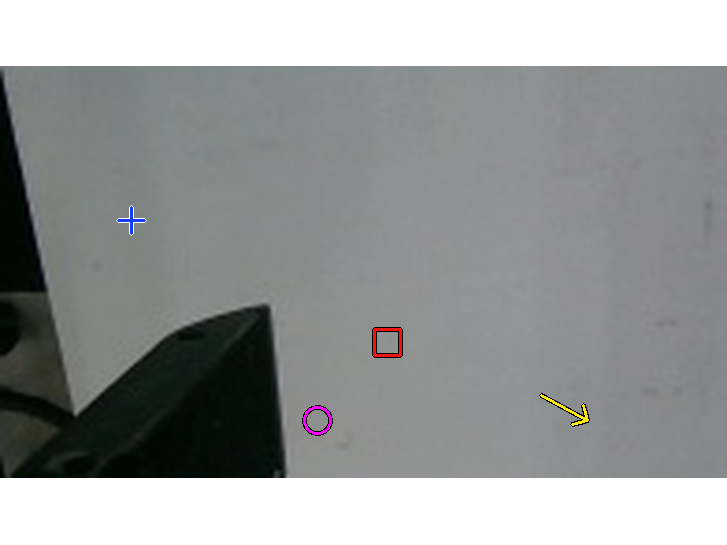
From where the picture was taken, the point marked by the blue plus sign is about 30.4 cm away.
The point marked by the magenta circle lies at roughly 31.3 cm from the camera.
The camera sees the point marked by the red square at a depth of 30.1 cm.
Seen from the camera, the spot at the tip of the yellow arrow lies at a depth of 29.7 cm.
